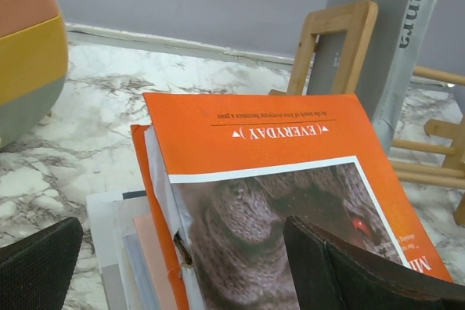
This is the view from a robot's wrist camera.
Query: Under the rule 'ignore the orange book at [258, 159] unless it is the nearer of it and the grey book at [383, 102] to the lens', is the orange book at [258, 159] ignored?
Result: No.
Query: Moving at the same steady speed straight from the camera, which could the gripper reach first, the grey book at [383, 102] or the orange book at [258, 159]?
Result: The orange book.
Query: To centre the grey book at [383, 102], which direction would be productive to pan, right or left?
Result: Right.
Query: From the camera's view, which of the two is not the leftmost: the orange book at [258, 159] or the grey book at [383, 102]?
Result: The grey book.
